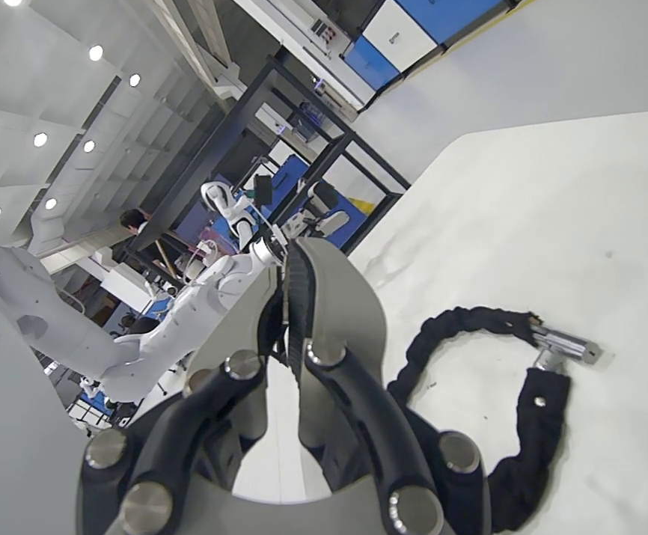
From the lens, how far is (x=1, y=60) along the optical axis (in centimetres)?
338.4

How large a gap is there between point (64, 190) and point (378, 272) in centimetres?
726.2

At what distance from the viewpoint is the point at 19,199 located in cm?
502.8

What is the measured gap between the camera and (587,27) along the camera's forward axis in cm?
238.3

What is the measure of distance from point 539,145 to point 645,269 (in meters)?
0.305

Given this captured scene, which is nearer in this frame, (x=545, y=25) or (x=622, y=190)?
(x=622, y=190)

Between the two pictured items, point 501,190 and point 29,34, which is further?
point 29,34

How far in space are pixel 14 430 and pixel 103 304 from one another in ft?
23.130

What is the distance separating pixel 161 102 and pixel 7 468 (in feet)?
25.095

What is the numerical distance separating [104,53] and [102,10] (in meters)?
0.683

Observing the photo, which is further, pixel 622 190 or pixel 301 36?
pixel 301 36

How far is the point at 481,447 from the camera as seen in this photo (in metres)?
0.307

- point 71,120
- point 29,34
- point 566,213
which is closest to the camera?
point 566,213

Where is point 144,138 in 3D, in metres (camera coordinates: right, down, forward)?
(-3.562, -2.521, 6.650)

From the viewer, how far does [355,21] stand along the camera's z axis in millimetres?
6173

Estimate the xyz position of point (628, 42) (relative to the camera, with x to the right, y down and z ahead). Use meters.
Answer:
(1.671, -1.231, 1.895)

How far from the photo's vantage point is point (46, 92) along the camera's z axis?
4.240 m

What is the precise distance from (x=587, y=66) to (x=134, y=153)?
707.4 centimetres

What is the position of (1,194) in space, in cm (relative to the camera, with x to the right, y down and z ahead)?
(-467.3, -106.0, 463.0)

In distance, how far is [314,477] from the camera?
16.95 inches

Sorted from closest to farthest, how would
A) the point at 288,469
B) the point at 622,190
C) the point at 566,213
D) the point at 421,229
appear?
1. the point at 622,190
2. the point at 566,213
3. the point at 288,469
4. the point at 421,229

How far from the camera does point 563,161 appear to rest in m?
0.471

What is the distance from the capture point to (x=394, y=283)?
0.606 m
